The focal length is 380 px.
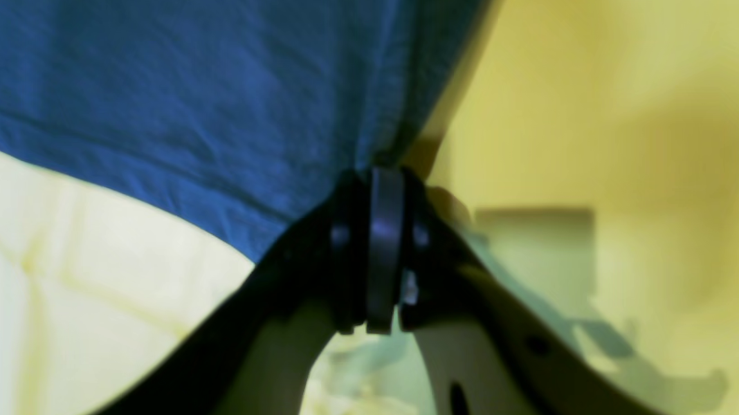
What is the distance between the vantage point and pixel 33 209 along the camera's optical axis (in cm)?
21.7

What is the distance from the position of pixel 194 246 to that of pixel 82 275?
0.079 m

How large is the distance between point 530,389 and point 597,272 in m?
0.107

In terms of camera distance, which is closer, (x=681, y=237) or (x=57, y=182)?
(x=681, y=237)

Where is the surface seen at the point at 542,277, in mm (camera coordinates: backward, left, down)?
(-147, -68, 27)

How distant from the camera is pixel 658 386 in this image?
0.137 m

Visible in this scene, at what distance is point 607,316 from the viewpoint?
0.141 metres

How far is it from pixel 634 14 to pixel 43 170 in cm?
29.3

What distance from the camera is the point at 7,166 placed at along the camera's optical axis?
0.222 metres

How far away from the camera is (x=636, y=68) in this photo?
128 mm

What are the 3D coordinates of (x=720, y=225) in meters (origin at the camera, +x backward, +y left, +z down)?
(-0.126, -0.120, 0.006)

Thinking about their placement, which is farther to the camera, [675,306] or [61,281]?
[61,281]

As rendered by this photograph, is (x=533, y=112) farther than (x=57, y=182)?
No

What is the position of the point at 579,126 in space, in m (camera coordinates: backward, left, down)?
(-0.136, -0.077, -0.030)

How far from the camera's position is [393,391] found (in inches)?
6.24

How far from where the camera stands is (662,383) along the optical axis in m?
0.137

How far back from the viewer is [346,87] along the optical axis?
0.151 metres

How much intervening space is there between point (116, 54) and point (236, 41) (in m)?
0.078

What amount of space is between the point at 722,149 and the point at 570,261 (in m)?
0.061

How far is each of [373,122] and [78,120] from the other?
0.167 m

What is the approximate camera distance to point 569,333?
14.5 cm
